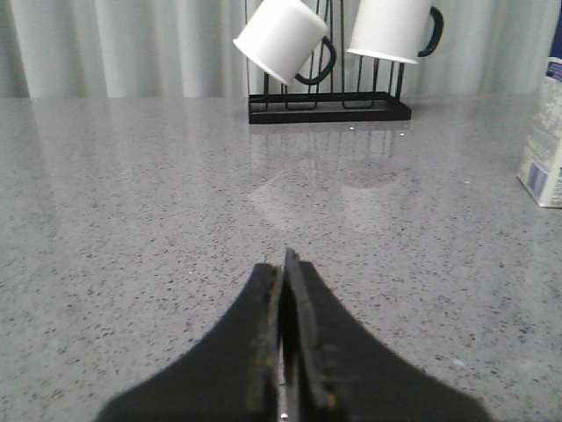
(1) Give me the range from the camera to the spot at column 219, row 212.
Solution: About 0.347 m.
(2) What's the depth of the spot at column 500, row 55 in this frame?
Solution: 0.754 m.
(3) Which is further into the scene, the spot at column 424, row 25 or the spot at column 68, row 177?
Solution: The spot at column 424, row 25.
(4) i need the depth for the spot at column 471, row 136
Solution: Estimated at 0.539 m.
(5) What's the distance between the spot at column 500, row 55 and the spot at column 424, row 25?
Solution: approx 0.299 m
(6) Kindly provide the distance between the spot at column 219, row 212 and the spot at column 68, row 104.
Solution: It's about 0.470 m.
